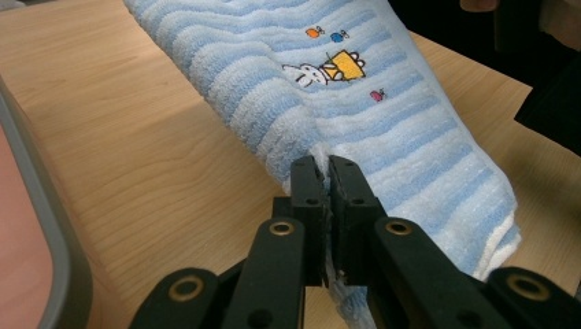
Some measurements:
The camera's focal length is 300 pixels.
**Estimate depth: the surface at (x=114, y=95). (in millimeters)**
The surface at (x=114, y=95) sits about 276mm away.

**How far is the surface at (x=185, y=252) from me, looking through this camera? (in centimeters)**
Depth: 18.5cm.

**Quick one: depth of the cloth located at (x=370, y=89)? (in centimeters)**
Roughly 18.5cm.

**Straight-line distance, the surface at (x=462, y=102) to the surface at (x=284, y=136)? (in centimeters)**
It comes to 26.1cm.

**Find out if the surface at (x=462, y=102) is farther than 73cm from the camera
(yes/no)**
no

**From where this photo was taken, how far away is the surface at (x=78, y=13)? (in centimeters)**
The depth is 37.2cm.

